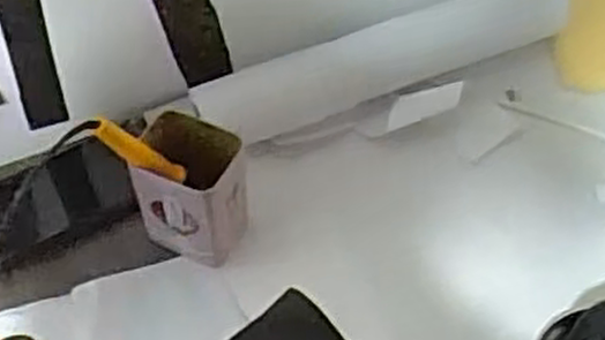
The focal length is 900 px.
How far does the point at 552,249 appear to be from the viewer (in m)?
0.73

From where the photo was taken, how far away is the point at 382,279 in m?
0.73

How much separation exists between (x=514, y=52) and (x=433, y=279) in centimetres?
24.1

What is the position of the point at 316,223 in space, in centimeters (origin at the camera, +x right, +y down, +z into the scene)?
(1.2, 4.4, 75.3)

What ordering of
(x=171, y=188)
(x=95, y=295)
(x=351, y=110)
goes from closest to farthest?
(x=171, y=188) < (x=95, y=295) < (x=351, y=110)

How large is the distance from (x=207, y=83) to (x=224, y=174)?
0.15 meters

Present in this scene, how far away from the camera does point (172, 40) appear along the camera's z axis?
769 millimetres

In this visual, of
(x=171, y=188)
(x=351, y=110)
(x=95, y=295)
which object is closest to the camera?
(x=171, y=188)

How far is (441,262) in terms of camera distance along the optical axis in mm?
734

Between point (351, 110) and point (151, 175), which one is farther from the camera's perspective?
point (351, 110)

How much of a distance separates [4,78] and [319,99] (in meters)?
0.27

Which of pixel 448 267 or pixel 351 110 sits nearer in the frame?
pixel 448 267

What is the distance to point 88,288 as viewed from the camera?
72.5cm

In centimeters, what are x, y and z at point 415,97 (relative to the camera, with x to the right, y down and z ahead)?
(10.0, -6.5, 80.2)

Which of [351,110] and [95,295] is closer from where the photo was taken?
[95,295]

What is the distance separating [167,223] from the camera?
699 mm

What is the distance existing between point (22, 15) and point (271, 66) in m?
0.22

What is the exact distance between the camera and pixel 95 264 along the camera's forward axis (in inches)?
28.85

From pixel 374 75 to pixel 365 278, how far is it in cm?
19.7

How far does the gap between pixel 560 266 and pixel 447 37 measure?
9.21 inches

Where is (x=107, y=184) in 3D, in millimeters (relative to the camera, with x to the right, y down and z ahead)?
(-169, 13, 787)

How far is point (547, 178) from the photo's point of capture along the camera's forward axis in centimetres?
76.6

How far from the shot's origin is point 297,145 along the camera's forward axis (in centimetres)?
79.0
